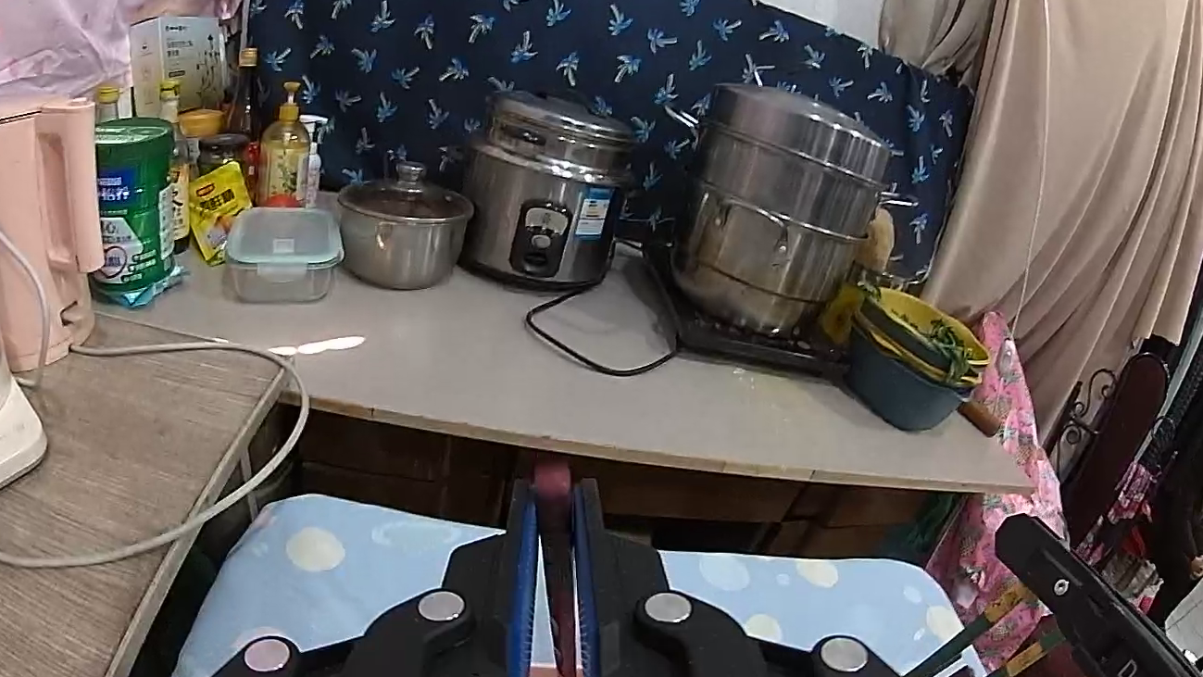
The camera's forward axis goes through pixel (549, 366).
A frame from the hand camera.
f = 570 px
Q1. x, y, z in cm of the rice cooker relative to the camera (x right, y up, z backward)?
A1. (-1.2, 20.5, -74.0)

Q2. pos of the steel steamer relative to cam, x right, y up, z backward, in cm
A2. (29.3, 17.2, -66.6)

